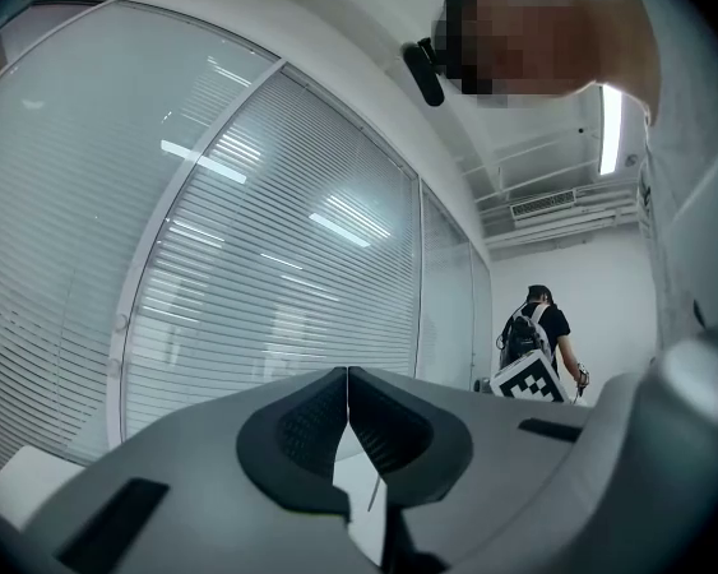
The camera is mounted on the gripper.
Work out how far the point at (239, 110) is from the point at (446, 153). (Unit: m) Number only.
2.318
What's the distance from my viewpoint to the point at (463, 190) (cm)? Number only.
207.9
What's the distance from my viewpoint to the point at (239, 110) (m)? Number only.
0.419
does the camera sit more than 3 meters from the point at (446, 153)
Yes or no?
no
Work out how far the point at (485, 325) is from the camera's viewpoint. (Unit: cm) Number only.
203.5
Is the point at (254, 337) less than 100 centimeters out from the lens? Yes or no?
yes
